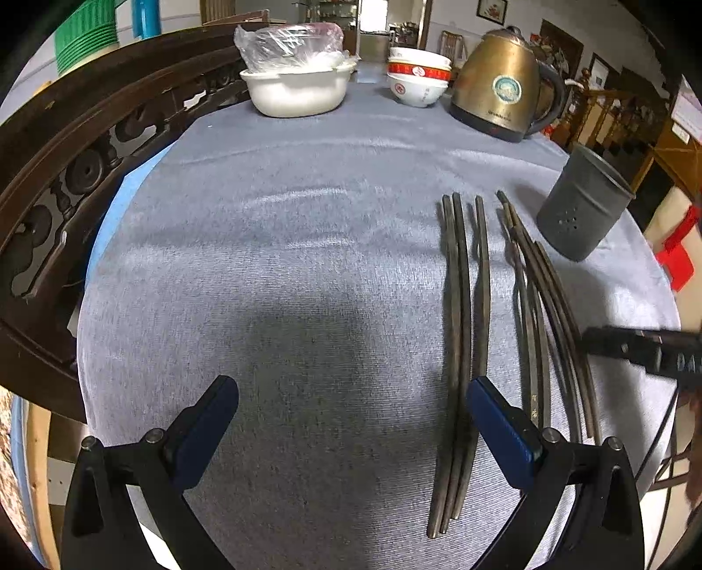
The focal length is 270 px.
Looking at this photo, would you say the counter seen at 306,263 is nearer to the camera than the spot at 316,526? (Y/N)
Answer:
N
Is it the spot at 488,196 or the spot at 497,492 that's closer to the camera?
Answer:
Looking at the spot at 488,196 and the spot at 497,492, what sits nearer the lens is the spot at 497,492.
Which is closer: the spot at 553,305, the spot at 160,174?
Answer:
The spot at 553,305 and the spot at 160,174 differ in depth, and the closer of them is the spot at 553,305.
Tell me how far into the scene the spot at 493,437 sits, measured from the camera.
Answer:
In this image, the depth of the spot at 493,437 is roughly 0.073 meters.
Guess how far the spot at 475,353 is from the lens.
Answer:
From where the picture was taken, the spot at 475,353 is about 0.126 meters away.
